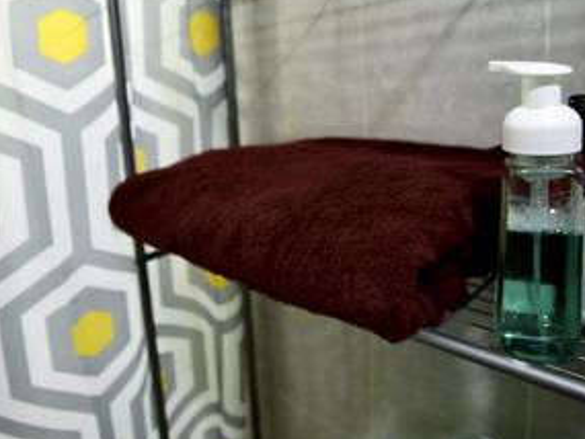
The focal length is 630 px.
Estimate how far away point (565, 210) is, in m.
0.389
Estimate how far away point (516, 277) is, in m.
0.396
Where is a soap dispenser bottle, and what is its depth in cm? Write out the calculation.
Location: (540, 220)
Opposite edges: (540, 62), (540, 362)
Span in pixels = 362 - 62 = 300 px
Actual span ~ 18.5 cm
Distance = focal length * actual span / span in pixels = 630 * 18.5 / 300 = 38.9 cm
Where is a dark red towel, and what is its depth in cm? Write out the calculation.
Location: (331, 222)
Opposite edges: (109, 206), (495, 234)
Span in pixels = sqrt((495 - 109)**2 + (234 - 206)**2) = 387 px
Actual span ~ 27.8 cm
Distance = focal length * actual span / span in pixels = 630 * 27.8 / 387 = 45.3 cm
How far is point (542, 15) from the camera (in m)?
0.533
